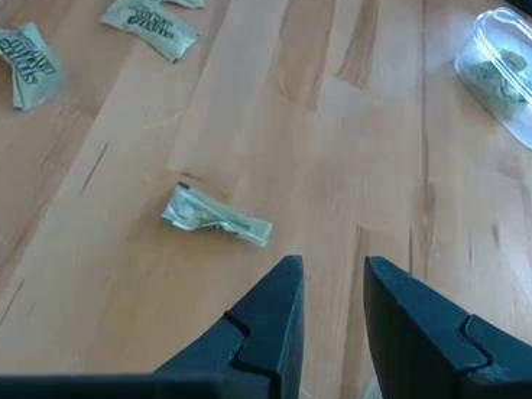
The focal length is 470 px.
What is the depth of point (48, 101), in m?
0.263
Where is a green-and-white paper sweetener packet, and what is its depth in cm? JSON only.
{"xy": [136, 15], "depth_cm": 31.3}
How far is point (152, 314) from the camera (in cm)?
23.7
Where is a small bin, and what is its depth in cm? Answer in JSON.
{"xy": [515, 74], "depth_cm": 43.2}
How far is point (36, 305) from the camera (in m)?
0.216
